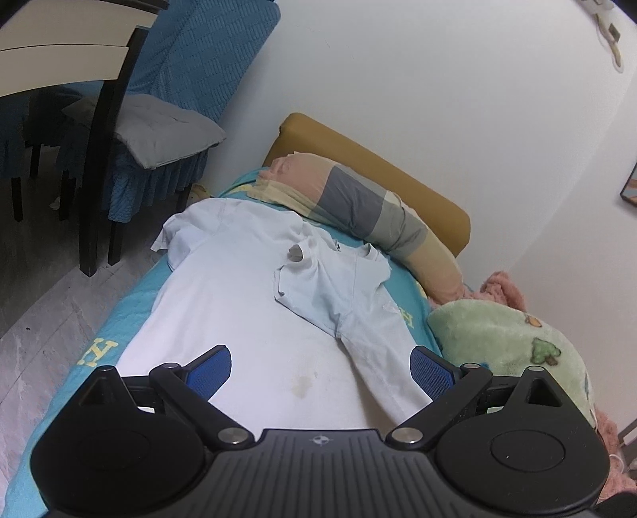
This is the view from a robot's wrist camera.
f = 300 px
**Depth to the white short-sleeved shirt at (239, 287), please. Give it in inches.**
15.9 inches.

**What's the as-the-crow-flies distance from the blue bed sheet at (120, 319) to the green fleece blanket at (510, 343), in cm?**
64.2 centimeters.

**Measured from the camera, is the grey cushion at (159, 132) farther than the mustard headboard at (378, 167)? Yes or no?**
No.

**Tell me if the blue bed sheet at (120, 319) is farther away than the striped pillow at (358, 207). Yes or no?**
No.

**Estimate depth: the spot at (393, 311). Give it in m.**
0.525 meters.

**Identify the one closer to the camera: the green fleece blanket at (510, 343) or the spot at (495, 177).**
The green fleece blanket at (510, 343).

